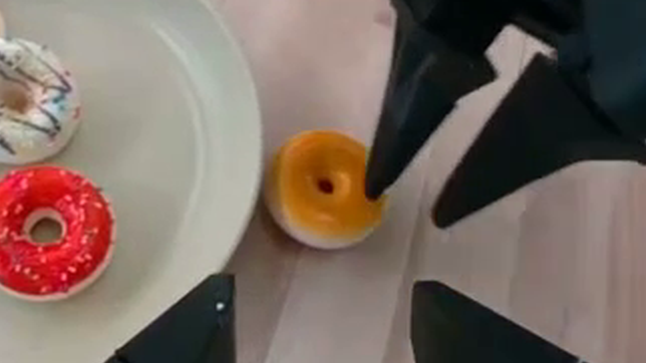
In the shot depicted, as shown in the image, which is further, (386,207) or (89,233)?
(386,207)

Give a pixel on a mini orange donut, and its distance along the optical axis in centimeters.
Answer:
(326,187), 26.1 centimeters

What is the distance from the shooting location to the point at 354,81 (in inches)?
12.07

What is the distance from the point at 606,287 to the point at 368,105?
0.434 feet

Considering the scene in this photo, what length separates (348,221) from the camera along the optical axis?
0.25 meters

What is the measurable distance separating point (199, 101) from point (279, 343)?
4.22 inches

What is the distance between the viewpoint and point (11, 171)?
243mm

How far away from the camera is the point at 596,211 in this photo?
308 mm

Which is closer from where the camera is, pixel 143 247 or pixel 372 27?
pixel 143 247

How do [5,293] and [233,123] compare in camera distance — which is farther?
[233,123]

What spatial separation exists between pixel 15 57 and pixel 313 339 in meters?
0.16

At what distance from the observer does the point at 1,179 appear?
22.4 cm

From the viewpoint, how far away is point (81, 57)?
272mm

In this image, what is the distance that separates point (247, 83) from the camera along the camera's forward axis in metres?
0.28

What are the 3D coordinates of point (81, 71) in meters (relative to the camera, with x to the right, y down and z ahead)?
(-0.103, -0.047, 0.270)

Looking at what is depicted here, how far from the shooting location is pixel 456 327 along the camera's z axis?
0.290 feet

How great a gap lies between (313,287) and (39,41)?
0.16m

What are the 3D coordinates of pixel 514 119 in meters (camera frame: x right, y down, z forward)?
(0.069, -0.023, 0.244)
